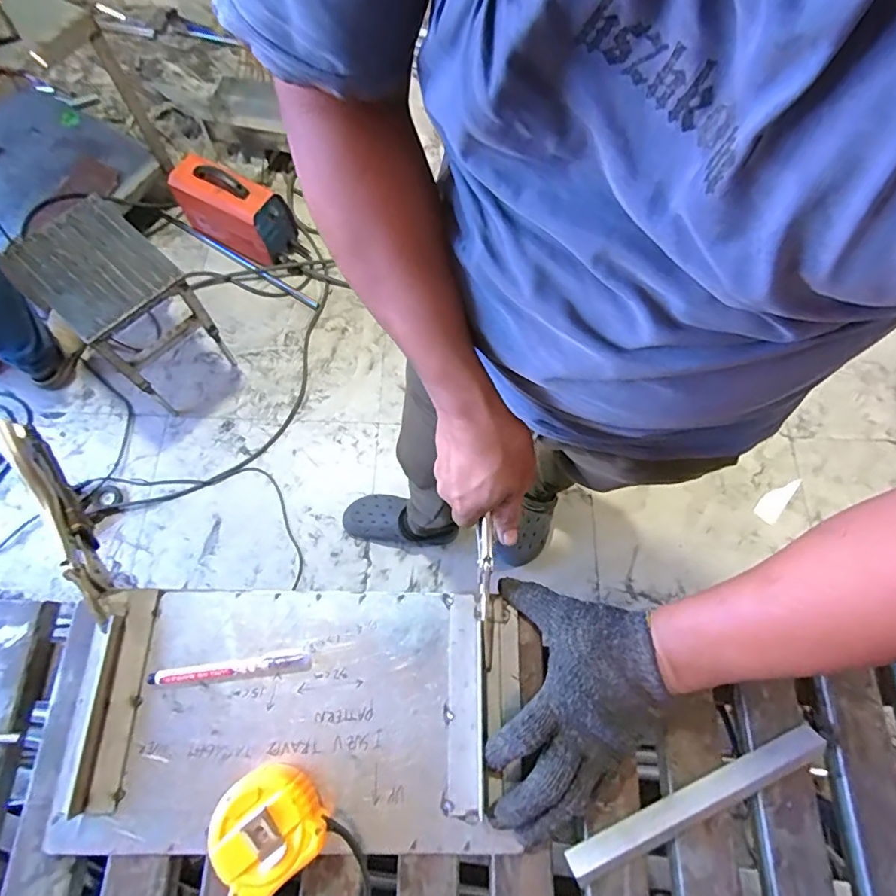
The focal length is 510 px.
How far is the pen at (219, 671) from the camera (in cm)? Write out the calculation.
Opposite edges: (147, 680), (311, 659)
Real span parallel to the image plane ~ 14.4 cm
Span in the image = sqrt((311 - 147)**2 + (680 - 659)**2) = 165 px
Distance = focal length * real span / span in the image = 510 * 14.4 / 165 = 44.5 cm
